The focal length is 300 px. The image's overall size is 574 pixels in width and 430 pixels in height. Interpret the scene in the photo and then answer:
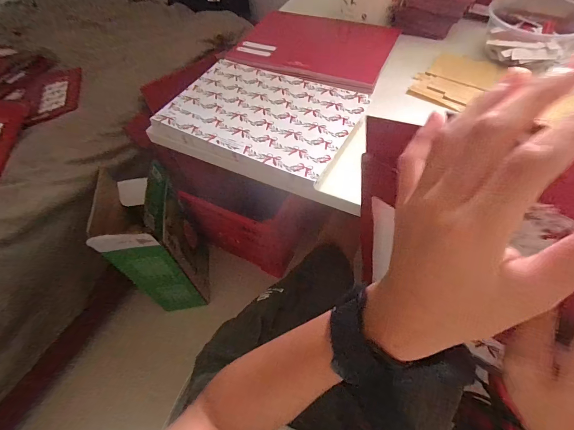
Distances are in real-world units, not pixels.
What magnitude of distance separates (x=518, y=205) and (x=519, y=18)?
0.57 metres

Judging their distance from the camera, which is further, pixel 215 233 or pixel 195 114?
pixel 215 233

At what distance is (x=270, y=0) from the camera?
938 mm

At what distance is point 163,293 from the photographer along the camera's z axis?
0.70 meters

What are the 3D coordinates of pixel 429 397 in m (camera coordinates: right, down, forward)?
(0.170, 0.217, 0.358)

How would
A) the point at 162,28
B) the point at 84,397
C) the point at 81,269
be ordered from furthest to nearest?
the point at 162,28, the point at 84,397, the point at 81,269

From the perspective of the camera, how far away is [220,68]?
1.617 feet

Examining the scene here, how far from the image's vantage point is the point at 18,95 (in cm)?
77.3

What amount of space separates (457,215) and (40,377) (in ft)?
3.02

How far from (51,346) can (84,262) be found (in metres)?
0.20

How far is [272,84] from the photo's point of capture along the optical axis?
1.515 ft

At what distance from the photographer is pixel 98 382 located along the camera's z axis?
0.85 m

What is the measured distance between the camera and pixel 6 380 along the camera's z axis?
2.031ft

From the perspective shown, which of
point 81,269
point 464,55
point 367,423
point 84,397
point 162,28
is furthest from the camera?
point 162,28

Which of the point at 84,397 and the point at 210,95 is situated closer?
the point at 210,95

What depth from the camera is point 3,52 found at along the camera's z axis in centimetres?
83.5

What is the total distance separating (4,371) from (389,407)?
746mm

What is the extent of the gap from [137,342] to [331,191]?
2.902 ft

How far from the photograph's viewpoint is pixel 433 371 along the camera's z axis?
0.37 m

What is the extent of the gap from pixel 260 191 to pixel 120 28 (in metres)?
0.66

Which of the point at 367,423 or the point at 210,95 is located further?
the point at 210,95

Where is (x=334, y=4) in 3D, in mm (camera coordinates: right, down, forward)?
(94, -417, 597)

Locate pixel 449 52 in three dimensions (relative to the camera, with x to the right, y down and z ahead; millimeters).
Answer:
(266, -265, 493)
